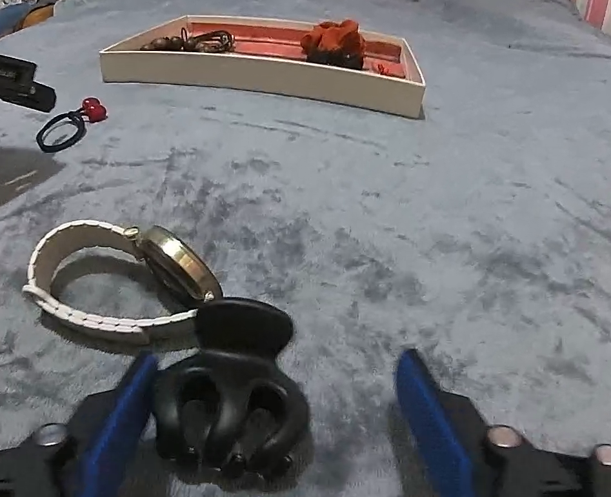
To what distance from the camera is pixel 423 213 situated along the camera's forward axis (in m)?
0.232

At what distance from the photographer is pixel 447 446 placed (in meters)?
0.074

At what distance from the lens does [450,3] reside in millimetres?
1176

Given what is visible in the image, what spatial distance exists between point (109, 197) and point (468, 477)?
0.212m

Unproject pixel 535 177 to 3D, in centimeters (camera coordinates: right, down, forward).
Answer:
(18.8, -5.7, 28.2)

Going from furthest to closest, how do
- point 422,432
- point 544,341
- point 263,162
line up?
point 263,162 → point 544,341 → point 422,432

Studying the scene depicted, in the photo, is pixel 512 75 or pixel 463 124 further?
pixel 512 75

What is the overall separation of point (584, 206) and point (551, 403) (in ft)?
0.638

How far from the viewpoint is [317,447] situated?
0.123 metres

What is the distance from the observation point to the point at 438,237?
0.709ft

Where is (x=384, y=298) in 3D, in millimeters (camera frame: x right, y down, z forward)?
(36, 22, 178)

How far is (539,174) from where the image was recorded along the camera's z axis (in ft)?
0.944

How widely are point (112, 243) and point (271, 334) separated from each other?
0.283 ft

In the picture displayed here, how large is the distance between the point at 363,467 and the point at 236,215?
13.8 centimetres

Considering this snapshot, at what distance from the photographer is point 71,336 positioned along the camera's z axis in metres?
0.138

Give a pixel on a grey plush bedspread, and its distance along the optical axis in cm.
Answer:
[500,245], 21.7 cm

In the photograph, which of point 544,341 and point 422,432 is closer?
point 422,432

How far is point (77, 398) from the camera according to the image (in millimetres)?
120

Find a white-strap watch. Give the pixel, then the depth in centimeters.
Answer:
(119, 277), 16.6 centimeters
